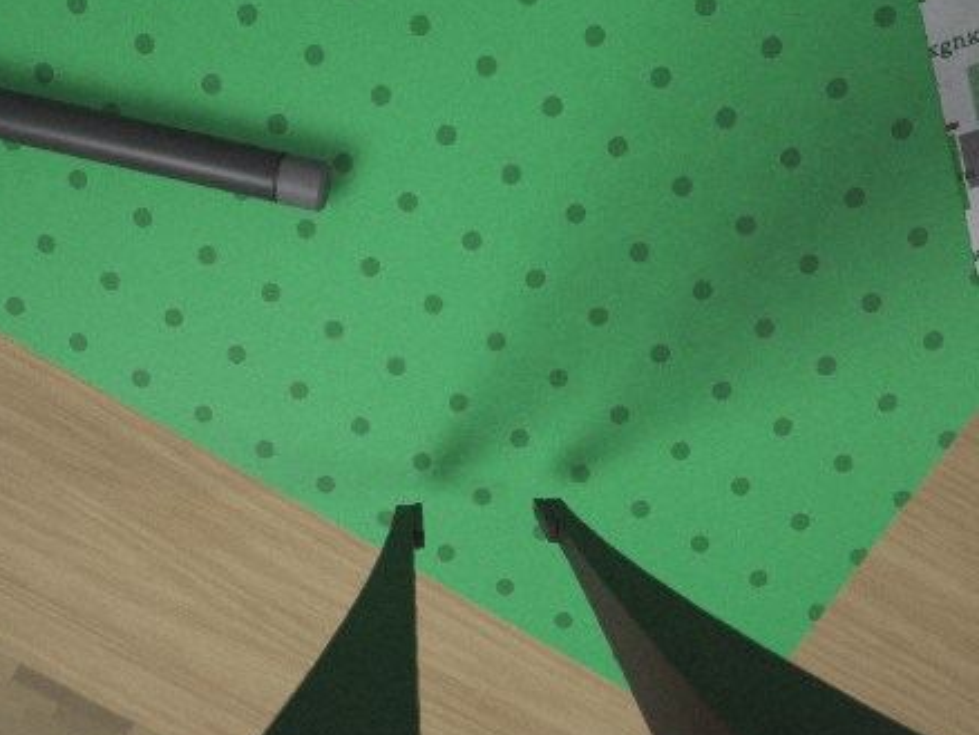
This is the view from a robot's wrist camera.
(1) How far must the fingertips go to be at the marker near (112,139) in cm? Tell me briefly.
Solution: About 13.0 cm from the marker near (112,139).
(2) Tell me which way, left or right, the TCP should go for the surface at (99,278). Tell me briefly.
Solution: From what I can see, left.
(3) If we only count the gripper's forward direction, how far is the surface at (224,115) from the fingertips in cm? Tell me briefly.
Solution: 0.7 cm forward.
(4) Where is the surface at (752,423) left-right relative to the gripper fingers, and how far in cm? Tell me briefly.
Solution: It comes to 7.5 cm right.
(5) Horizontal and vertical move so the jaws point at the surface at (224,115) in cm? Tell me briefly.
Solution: 6.6 cm left and 10.3 cm up in the gripper's frame.
